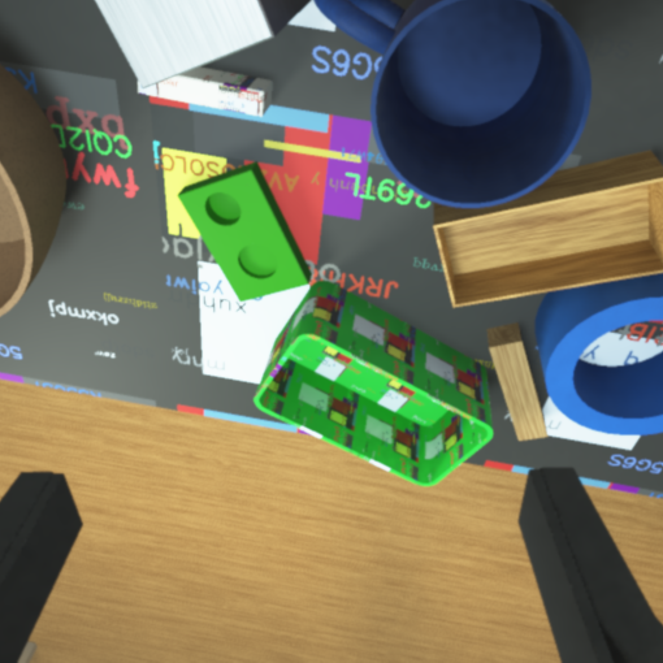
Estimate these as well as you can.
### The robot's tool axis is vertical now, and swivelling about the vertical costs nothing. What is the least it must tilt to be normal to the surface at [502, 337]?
~90°.

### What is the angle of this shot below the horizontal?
~50°.

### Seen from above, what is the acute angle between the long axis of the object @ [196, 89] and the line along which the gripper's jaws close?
~9°.

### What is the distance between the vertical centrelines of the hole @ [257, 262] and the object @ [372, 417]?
~11.4 cm.

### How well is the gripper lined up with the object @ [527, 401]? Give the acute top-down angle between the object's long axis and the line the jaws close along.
~69°.

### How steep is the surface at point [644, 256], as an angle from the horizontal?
~90°.

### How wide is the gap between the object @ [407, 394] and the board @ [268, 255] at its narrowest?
~0.6 cm.

